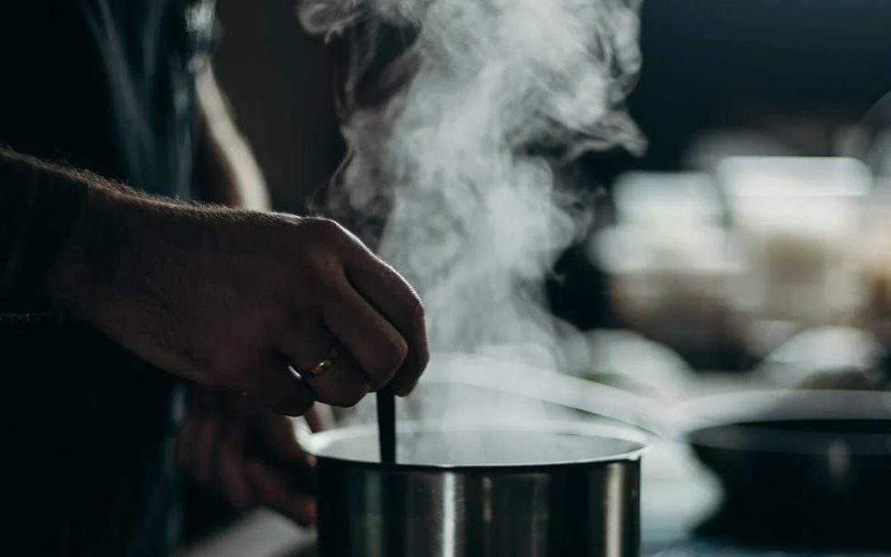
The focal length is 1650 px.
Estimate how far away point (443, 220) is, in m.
1.274
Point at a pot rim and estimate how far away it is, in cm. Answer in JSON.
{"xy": [487, 426], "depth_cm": 97.7}
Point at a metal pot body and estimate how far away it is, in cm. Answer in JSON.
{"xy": [481, 511], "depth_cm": 81.4}
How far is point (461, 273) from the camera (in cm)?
128.4
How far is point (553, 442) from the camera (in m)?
0.957
